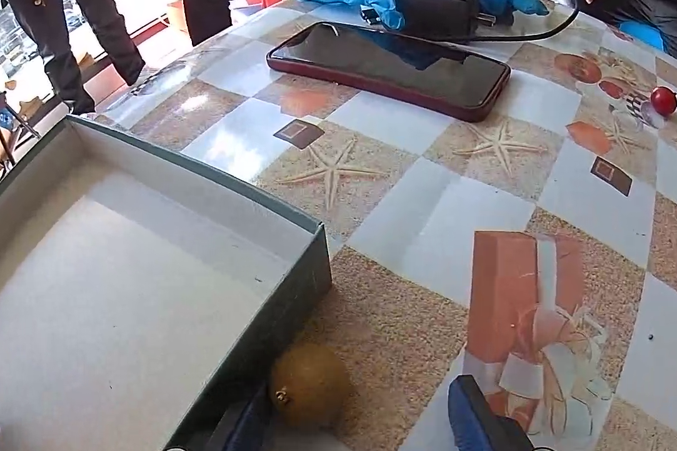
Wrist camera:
> Of the two upright gridlines in a rule-of-thirds overlay, which one, right or left, is more distant from the red fruit at pixel <665, 100>?
Left
> Were the phone at pixel <456, 83> and the yellow fruit at pixel <310, 385> swapped, would the camera then see the yellow fruit at pixel <310, 385> to the left or right of the phone at pixel <456, 83>?
Right
> Pick the item nearer the photo's right edge: the red fruit at pixel <665, 100> or the phone at pixel <456, 83>?
The red fruit
> If the photo is rotated 90 degrees clockwise, which ends up farther right: the yellow fruit at pixel <310, 385> or the red fruit at pixel <665, 100>?
The red fruit
